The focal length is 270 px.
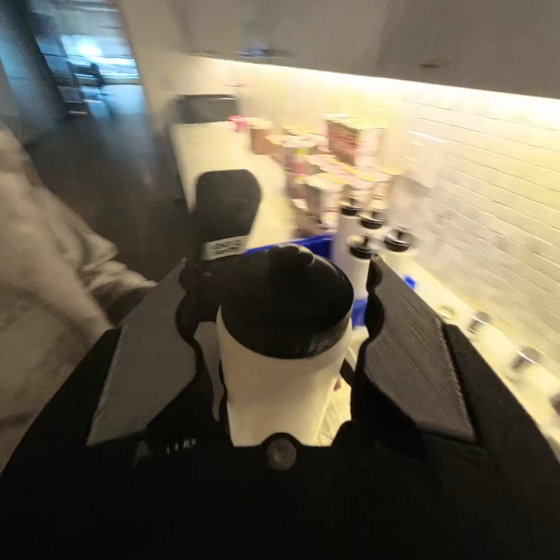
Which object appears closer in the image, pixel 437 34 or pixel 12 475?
pixel 12 475

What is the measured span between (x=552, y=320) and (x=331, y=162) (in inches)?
27.71

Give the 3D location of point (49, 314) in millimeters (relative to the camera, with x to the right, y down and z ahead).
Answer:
(-178, 27, 210)

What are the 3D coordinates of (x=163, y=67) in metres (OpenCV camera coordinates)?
(-1.025, -1.879, 2.401)

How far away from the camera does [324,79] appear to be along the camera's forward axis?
3.508 ft

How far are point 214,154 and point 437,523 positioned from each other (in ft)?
6.28

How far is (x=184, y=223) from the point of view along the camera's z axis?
8.618 ft

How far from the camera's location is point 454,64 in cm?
26.9

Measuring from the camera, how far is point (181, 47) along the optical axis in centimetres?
234.5

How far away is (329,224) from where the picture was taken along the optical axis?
80.1 cm

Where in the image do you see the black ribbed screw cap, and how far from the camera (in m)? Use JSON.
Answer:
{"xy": [285, 308], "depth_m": 0.112}

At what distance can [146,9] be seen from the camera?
2.17m

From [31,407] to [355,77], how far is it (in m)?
1.12

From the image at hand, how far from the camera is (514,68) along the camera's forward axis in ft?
0.73

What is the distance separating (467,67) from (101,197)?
12.763ft

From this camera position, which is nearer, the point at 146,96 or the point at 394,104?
the point at 394,104

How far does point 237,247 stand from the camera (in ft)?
0.74

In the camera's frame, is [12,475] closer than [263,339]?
Yes
